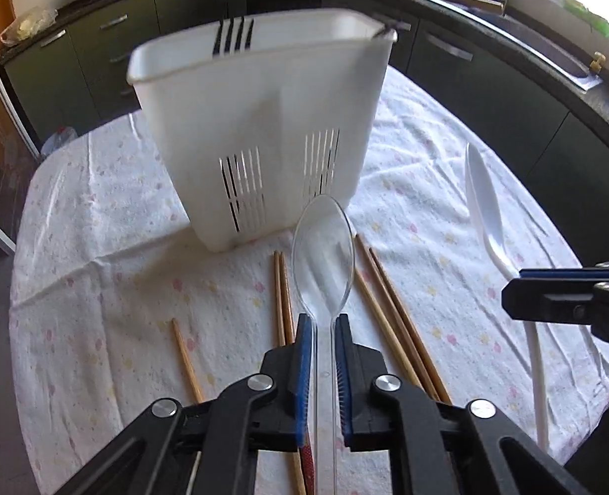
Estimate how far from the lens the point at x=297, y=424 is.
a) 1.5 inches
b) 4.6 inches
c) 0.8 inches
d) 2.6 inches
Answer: d
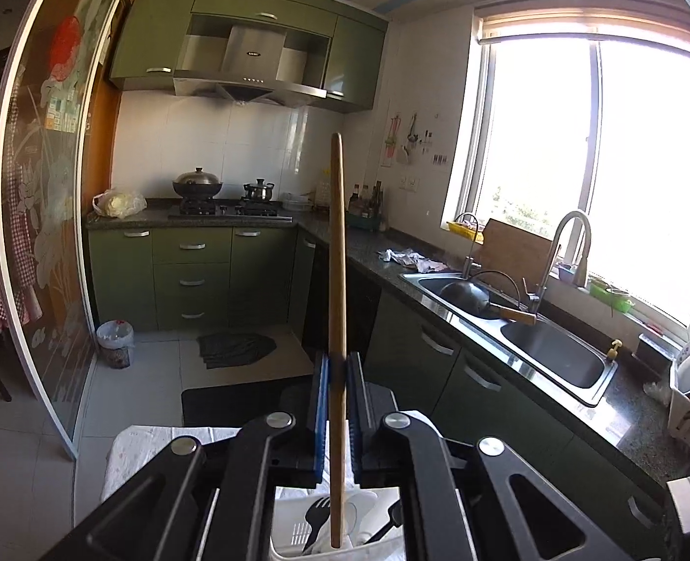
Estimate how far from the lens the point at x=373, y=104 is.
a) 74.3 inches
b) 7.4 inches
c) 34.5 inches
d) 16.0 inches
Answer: a
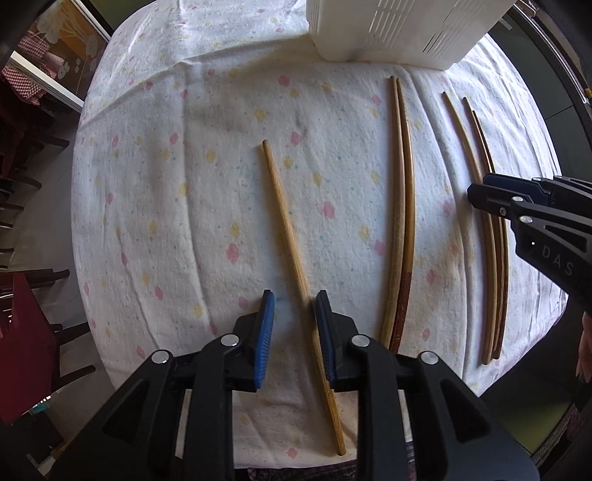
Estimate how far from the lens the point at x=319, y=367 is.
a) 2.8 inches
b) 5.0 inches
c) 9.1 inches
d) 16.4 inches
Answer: b
